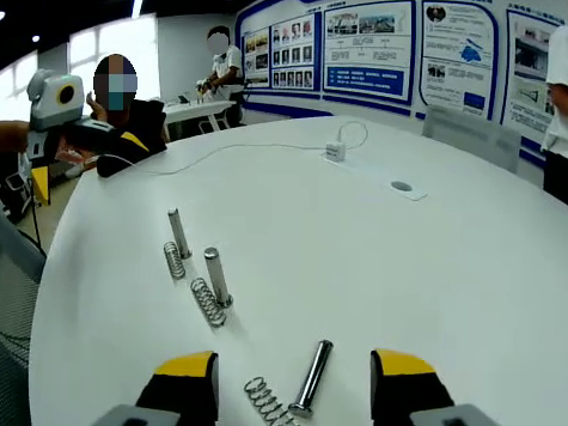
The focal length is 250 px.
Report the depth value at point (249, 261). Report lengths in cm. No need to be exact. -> 26 cm
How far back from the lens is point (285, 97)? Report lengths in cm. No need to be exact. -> 342 cm
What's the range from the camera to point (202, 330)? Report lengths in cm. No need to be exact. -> 18 cm
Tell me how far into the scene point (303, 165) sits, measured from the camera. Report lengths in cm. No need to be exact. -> 51 cm
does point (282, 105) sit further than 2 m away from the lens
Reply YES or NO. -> YES
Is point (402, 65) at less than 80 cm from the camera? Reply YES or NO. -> NO
